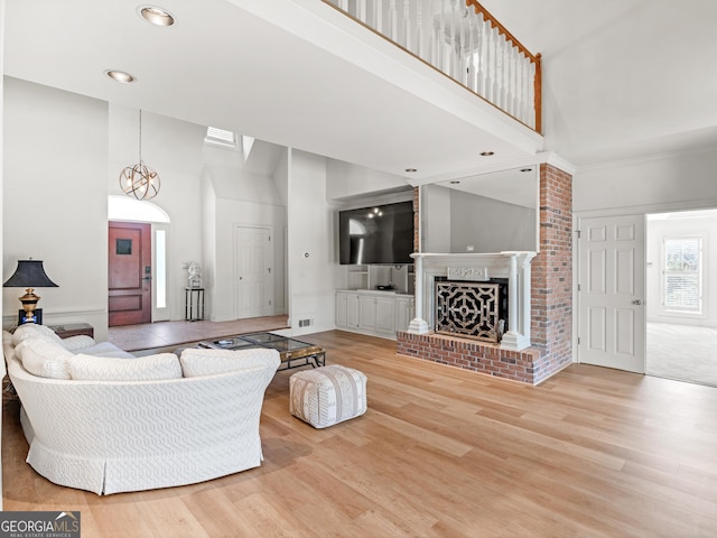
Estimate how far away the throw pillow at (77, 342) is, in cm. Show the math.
Edge pixels: (64, 346), (94, 339)
Real span ≈ 28.5 cm
Span in pixels = √((94 − 64)² + (346 − 339)²) = 31 px
Focal length ≈ 400 px
Depth = focal length × real span / span in pixels = 400 × 28.5 / 31 = 367.7 cm
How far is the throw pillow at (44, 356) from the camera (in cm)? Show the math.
Edge pixels: (14, 350), (73, 356)
Real span ≈ 34.1 cm
Span in pixels = √((73 − 14)² + (356 − 350)²) = 59 px
Depth = focal length × real span / span in pixels = 400 × 34.1 / 59 = 231.2 cm
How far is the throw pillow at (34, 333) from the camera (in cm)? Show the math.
Edge pixels: (12, 339), (61, 339)
Real span ≈ 37.4 cm
Span in pixels = 61 − 12 = 49 px
Depth = focal length × real span / span in pixels = 400 × 37.4 / 49 = 305.3 cm
